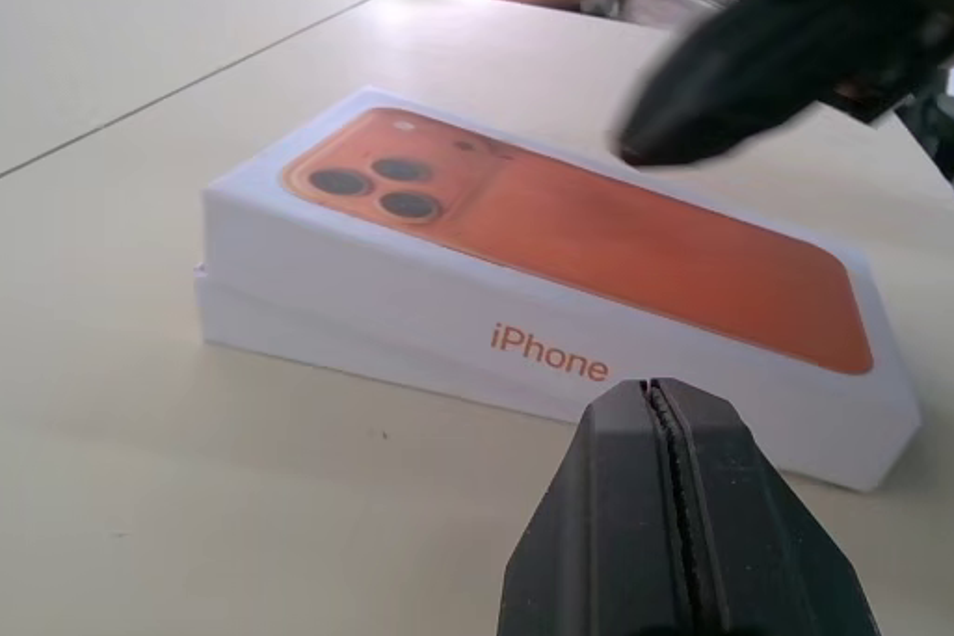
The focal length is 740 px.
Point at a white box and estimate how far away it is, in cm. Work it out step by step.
Location: (320, 320)
Edges: (206, 195), (899, 356)
Size in the image = sqrt((899 - 206)**2 + (356 - 195)**2) = 711 px
Actual size ~ 18.1 cm
Depth = focal length * actual size / size in the image = 740 * 18.1 / 711 = 18.8 cm
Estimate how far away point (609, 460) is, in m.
0.072
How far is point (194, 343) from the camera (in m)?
0.207
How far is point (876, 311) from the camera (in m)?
0.211
